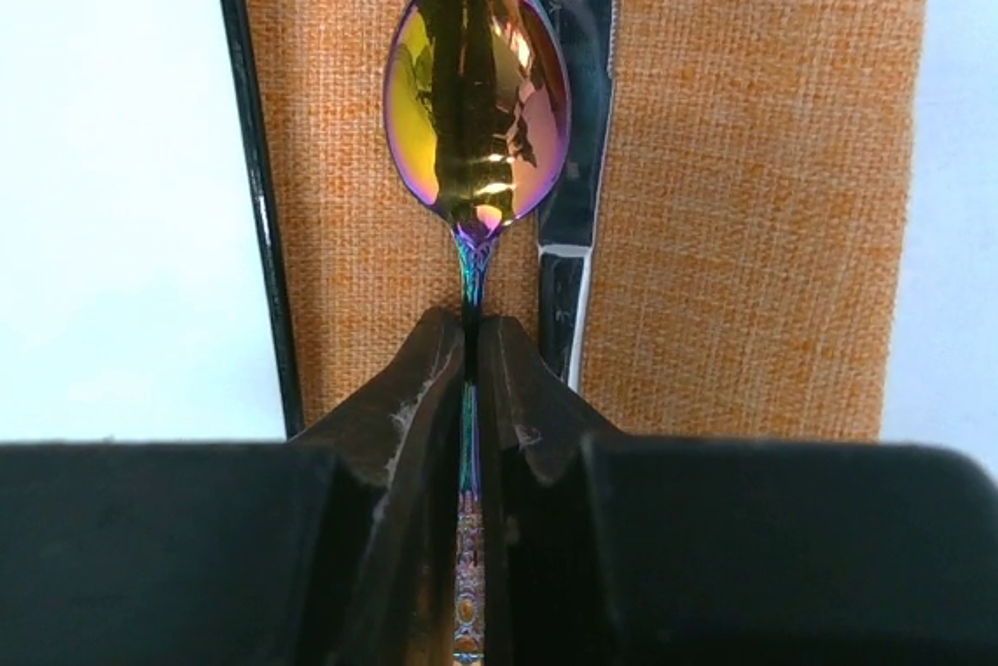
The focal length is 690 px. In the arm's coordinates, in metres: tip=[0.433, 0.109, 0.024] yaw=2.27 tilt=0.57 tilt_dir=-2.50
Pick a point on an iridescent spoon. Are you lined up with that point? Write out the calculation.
Iridescent spoon: pixel (478, 84)
Going straight down, the gripper lands at: (471, 327)
Gap right in the image ≈ 0.000 m
Gap up in the image ≈ 0.053 m
Image right, in the arm's axes = (cos(yaw), sin(yaw)) = (cos(2.27), sin(2.27)) = (-0.644, 0.765)
Image up, in the arm's axes = (-sin(yaw), cos(yaw)) = (-0.765, -0.644)
Move = gap right × image right + gap up × image up = 0.000 × (-0.644, 0.765) + 0.053 × (-0.765, -0.644) = (-0.041, -0.034) m
Goal = tip + move = (0.433, 0.109) + (-0.041, -0.034) = (0.392, 0.075) m
Distance to move = √((-0.041)² + (-0.034)²) = 0.053 m
Lined up (within 0.02 m)? 0.053 ≥ 0.02, so no
